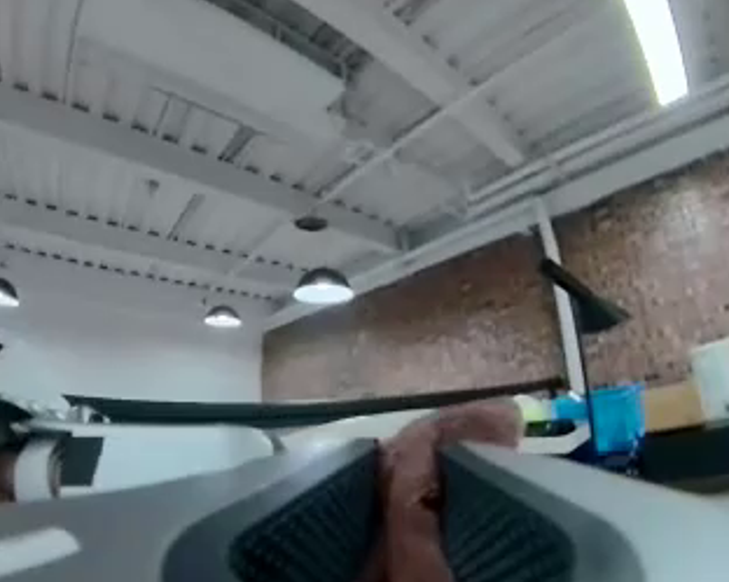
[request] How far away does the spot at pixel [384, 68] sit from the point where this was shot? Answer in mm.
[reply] Looks like 2109 mm.
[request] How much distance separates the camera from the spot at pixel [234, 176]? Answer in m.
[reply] Approximately 3.026 m.
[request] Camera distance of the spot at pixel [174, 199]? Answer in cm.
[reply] Looks like 346.4 cm.
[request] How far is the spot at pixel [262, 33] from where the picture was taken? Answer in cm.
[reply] 160.6 cm.
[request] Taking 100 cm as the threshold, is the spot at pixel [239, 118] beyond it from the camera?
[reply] Yes.
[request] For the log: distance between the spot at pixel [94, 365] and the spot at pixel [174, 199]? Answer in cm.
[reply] I'd say 279.0 cm.
